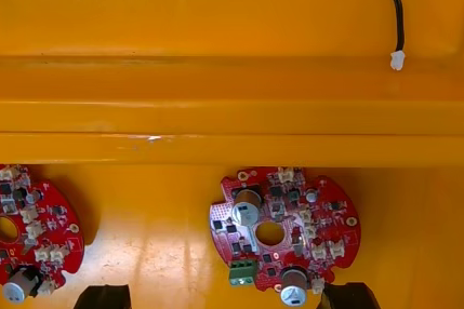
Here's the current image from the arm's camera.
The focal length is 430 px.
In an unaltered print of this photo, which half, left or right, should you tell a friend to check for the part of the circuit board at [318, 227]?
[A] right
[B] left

A

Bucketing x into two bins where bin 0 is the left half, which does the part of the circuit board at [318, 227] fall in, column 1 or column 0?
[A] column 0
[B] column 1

B

